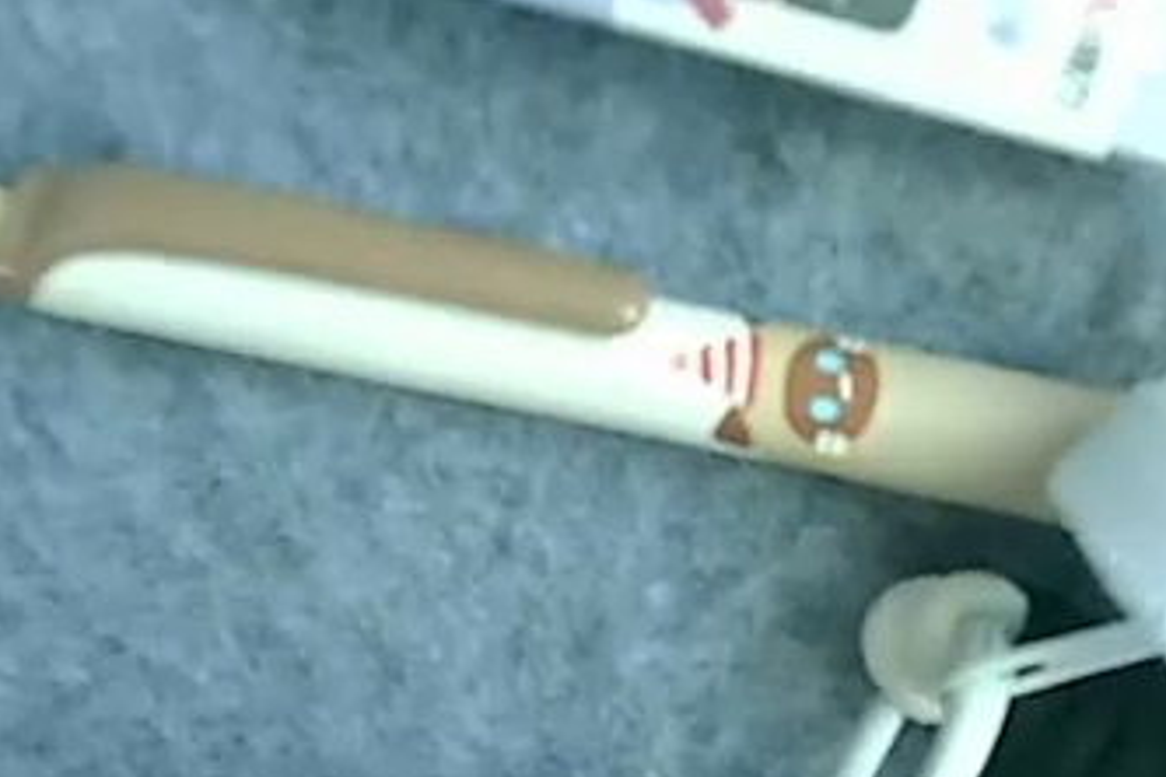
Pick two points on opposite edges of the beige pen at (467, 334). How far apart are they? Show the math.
Real size ≈ 1.2 cm
Opposite edges: (455, 396), (488, 238)
Size in the image = √((488 - 455)² + (396 - 238)²) = 161 px
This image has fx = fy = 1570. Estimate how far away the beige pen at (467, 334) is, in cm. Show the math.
Depth = focal length × real size / size in the image = 1570 × 1.2 / 161 = 11.7 cm
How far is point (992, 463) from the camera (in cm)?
12.3
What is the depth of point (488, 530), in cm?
13.2
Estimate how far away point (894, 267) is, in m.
0.126
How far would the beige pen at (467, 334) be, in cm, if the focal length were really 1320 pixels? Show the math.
Depth = focal length × real size / size in the image = 1320 × 1.2 / 161 = 9.8 cm
